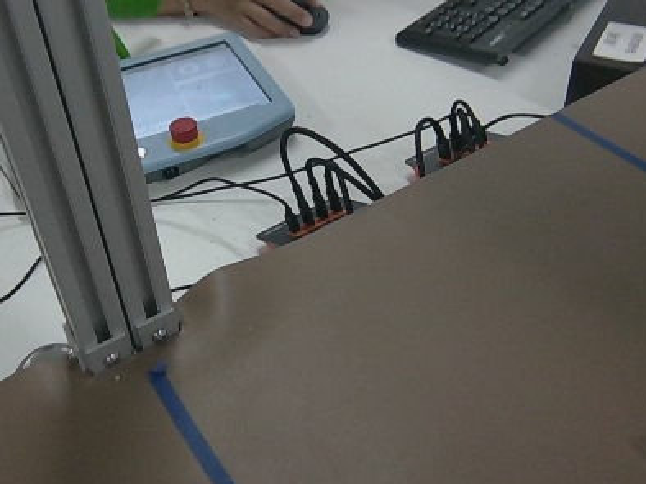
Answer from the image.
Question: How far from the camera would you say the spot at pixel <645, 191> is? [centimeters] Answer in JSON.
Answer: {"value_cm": 57.9}

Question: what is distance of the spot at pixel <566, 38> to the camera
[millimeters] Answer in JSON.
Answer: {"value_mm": 962}

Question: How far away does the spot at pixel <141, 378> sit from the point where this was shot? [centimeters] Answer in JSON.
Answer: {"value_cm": 46.2}

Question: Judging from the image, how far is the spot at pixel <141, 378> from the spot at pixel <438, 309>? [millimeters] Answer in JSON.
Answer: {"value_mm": 192}

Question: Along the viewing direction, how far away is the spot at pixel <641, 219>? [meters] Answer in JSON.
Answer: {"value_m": 0.556}

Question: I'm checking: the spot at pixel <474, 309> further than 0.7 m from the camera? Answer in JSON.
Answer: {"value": false}

